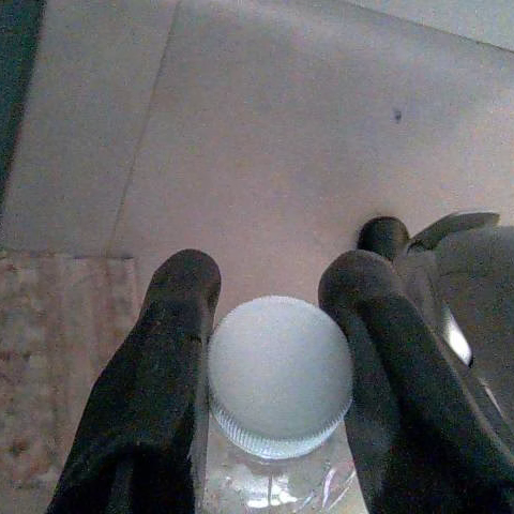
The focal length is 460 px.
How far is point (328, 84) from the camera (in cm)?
59.0
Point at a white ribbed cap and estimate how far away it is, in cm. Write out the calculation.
Pixel: (280, 366)
Edge pixels: (280, 297), (280, 458)
Size in the image = 458 − 297 = 161 px
Physical size ≈ 2.8 cm
Depth = focal length × physical size / size in the image = 460 × 2.8 / 161 = 8.0 cm
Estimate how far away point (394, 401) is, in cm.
6.5
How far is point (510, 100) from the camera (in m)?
0.570
